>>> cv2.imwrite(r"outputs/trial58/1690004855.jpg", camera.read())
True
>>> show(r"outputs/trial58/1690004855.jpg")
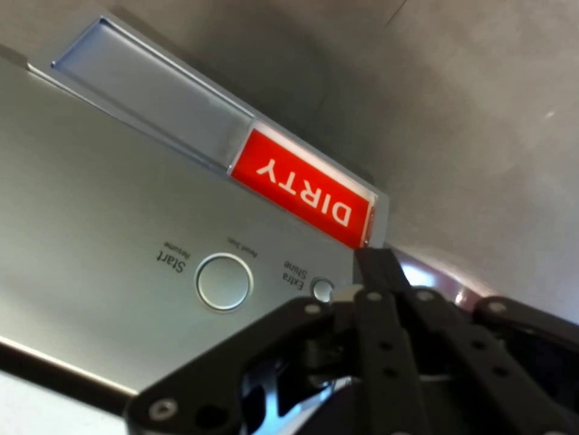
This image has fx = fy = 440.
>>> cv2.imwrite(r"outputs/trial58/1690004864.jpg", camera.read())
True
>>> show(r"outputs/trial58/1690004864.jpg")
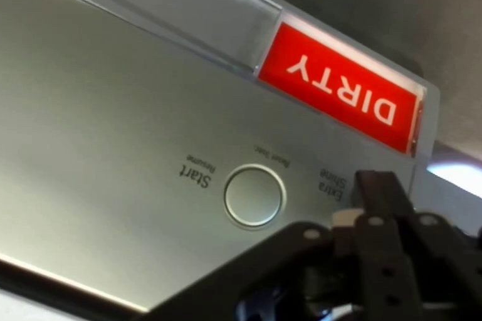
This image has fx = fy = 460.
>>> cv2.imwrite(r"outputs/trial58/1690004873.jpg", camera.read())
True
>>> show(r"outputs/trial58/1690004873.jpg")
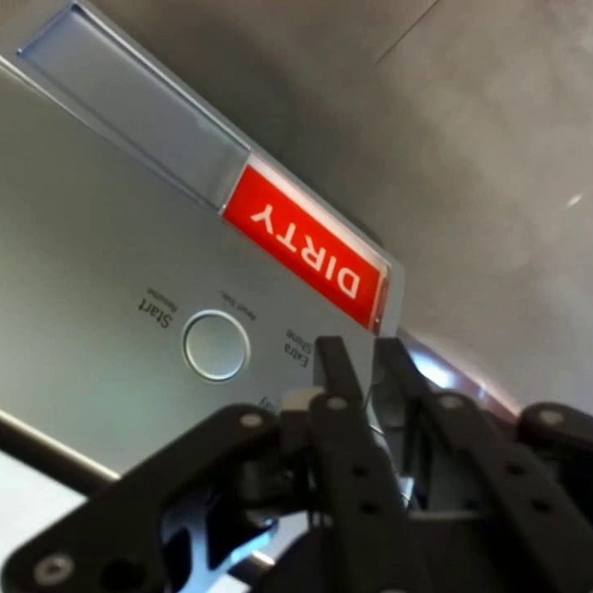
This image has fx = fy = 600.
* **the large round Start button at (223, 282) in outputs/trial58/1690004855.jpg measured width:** 22 millimeters.
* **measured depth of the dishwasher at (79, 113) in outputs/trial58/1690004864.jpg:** 155 millimeters.
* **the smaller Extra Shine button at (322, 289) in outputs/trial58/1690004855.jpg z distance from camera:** 194 millimeters.
